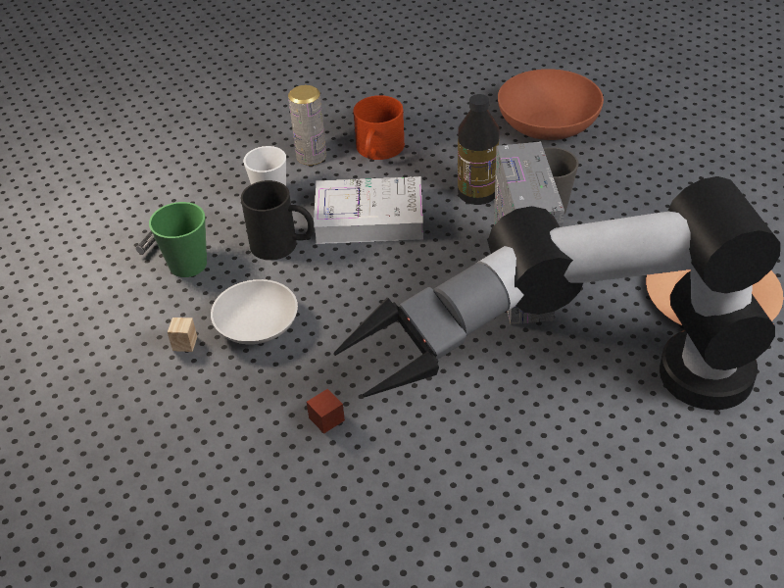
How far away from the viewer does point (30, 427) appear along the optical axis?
4.583 ft

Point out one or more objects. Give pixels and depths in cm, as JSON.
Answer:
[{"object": "cube", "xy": [325, 411], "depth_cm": 135.1}]

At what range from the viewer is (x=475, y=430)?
4.464 ft

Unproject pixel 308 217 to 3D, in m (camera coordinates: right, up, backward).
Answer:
(-0.128, 0.118, -1.578)

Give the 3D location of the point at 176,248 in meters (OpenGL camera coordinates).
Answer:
(-0.322, 0.068, -1.544)

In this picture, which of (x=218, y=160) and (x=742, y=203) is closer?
(x=742, y=203)

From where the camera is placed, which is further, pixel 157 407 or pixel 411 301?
pixel 157 407

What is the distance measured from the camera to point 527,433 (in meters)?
1.353

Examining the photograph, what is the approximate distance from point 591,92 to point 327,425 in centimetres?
84.0

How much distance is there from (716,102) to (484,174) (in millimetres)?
518

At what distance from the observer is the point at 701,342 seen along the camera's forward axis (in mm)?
1291

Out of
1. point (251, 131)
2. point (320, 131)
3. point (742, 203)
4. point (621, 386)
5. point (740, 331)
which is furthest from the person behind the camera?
point (251, 131)

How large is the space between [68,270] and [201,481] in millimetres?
487

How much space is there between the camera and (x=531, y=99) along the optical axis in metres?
1.880

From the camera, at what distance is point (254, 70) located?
2019 mm

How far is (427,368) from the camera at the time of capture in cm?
123.3

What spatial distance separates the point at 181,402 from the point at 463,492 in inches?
16.17

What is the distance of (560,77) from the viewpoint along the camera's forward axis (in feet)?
6.147
